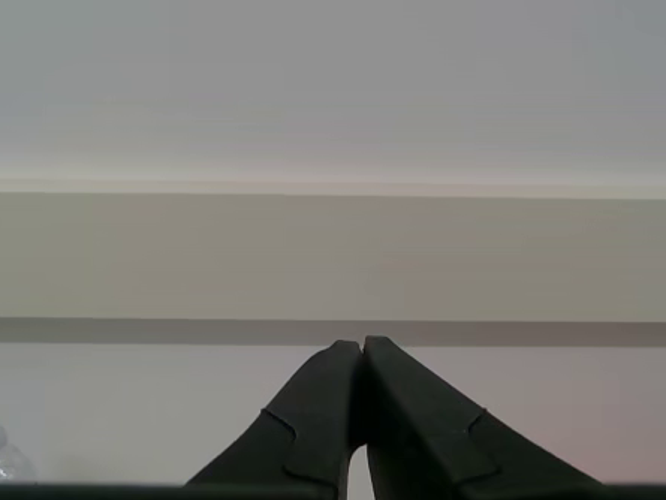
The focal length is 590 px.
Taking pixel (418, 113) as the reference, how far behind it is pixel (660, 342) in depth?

Pixel (660, 342) sits 0.064 metres further back.

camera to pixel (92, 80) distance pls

Somewhere near 0.355 metres.

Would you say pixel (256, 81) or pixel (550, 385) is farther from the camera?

Probably pixel (550, 385).

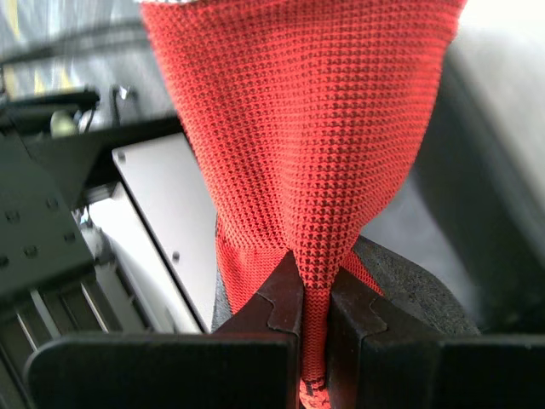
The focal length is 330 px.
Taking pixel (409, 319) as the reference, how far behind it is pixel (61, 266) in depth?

Pixel (61, 266) sits 0.242 metres further back.

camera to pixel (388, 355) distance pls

Somewhere near 0.046 metres.

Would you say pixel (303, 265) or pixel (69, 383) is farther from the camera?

Probably pixel (303, 265).

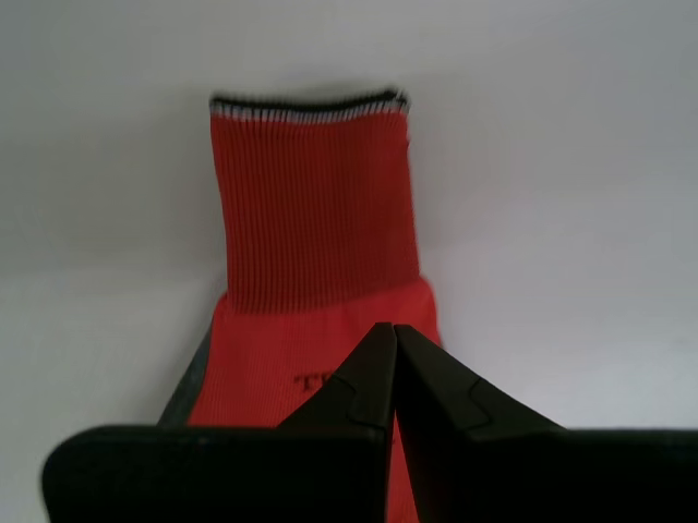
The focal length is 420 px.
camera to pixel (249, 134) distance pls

Somewhere near 0.149 metres.

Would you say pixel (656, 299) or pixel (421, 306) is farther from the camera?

Probably pixel (656, 299).

